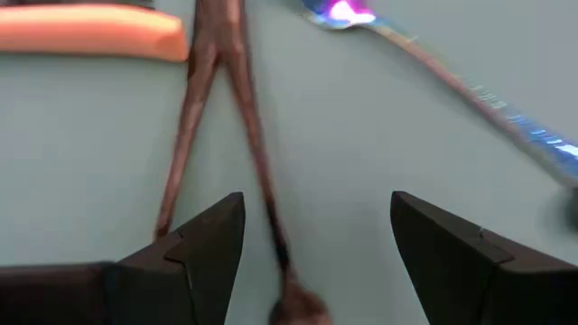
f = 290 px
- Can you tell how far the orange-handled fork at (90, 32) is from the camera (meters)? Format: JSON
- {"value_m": 0.117}
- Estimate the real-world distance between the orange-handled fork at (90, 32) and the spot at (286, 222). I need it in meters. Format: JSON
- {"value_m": 0.111}
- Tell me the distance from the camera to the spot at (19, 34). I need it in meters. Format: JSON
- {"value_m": 0.114}
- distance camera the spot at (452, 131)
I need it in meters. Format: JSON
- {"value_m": 0.140}
